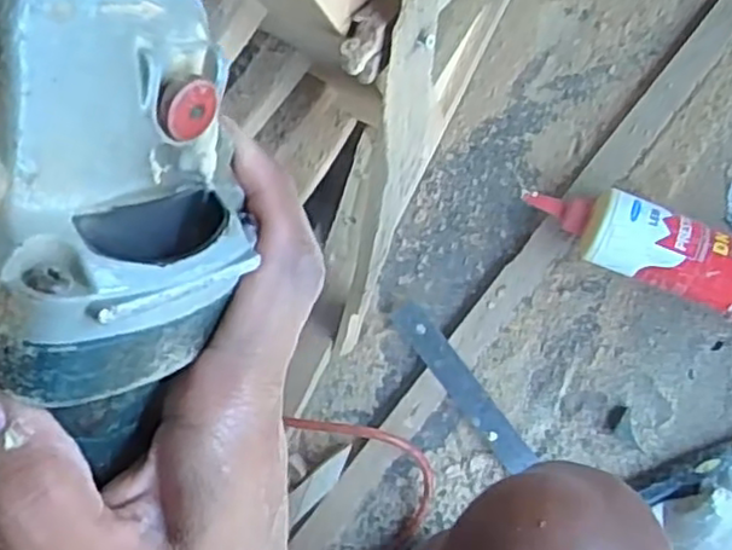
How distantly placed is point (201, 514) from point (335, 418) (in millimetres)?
539

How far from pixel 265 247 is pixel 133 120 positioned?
0.044 metres

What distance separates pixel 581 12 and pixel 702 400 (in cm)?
36.1

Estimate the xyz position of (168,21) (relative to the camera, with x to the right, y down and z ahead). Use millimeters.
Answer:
(-42, -54, 175)

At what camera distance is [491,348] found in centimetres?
70.4

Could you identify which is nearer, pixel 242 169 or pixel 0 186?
pixel 0 186

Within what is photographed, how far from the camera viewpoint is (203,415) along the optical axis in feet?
0.636

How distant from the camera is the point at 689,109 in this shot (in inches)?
26.88

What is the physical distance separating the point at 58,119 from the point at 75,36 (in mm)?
16

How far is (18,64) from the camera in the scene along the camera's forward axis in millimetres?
153

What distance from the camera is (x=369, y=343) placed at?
72.2 cm

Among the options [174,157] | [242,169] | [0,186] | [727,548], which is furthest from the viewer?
[727,548]

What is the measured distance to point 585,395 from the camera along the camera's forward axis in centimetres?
69.7

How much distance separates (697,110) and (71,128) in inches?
25.08

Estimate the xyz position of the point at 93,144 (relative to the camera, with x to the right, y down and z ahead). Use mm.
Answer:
(-54, -26, 165)

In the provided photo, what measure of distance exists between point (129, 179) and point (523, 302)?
562 mm

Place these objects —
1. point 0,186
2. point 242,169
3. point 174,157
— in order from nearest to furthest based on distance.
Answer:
point 0,186
point 174,157
point 242,169

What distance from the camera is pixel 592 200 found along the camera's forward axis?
2.184 ft

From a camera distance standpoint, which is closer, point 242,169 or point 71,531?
point 71,531

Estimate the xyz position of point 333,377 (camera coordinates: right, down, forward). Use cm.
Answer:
(-2.9, 9.4, 72.7)

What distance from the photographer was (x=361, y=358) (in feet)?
2.370

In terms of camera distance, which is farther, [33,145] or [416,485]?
[416,485]

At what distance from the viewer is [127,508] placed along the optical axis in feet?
0.643
